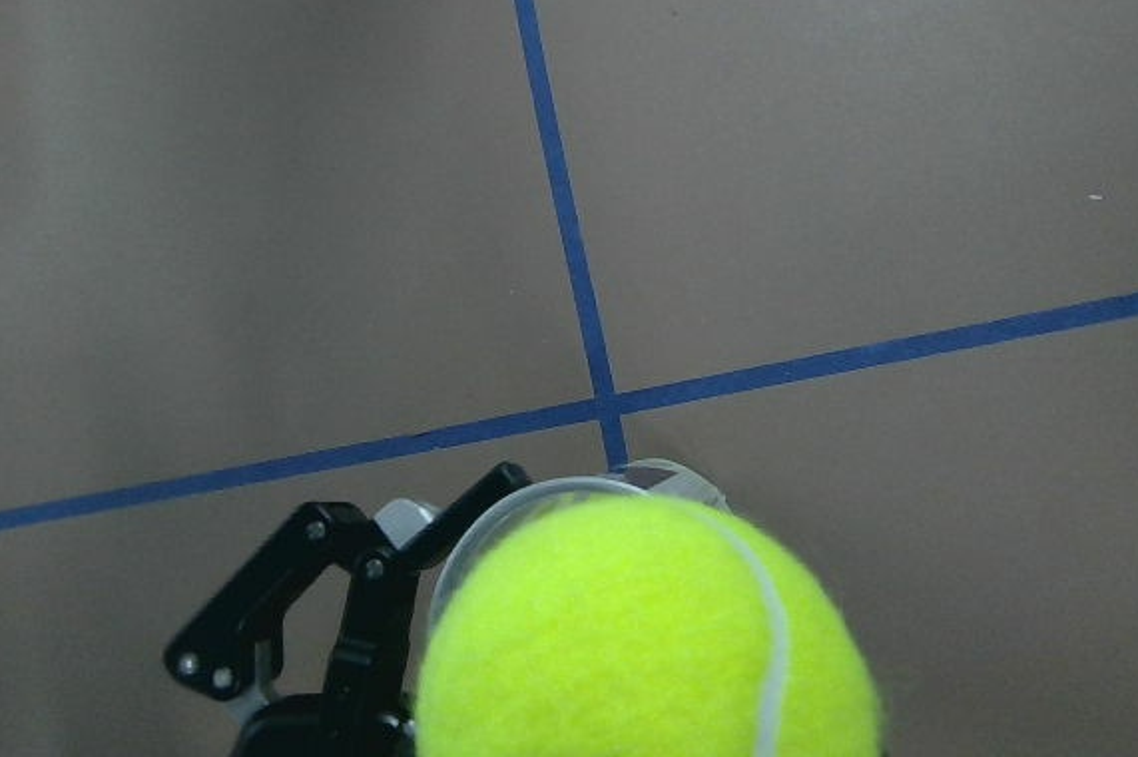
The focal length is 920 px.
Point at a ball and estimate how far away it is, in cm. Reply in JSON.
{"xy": [640, 626], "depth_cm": 14.2}
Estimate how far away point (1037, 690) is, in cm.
38.2
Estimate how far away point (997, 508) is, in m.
0.396
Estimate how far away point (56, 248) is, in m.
0.517
